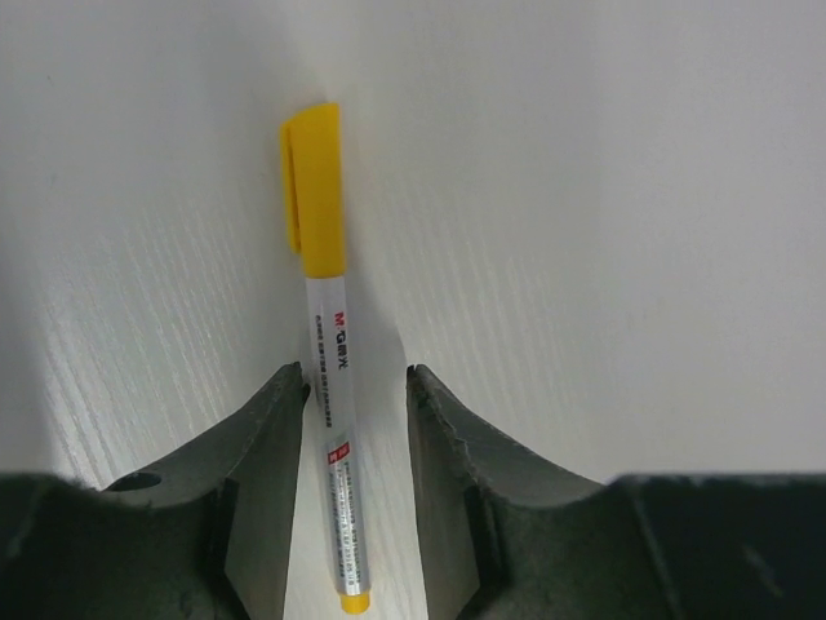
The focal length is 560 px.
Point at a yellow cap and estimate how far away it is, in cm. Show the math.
Position in the image: (307, 134)
Edges: (308, 108), (316, 278)
Size in pixels = √((316 - 308)² + (278 - 108)²) = 170 px
Physical size ≈ 4.1 cm
Depth = focal length × physical size / size in pixels = 560 × 4.1 / 170 = 13.5 cm
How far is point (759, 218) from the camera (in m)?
0.181
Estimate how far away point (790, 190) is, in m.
0.182
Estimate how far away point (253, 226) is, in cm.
14.3
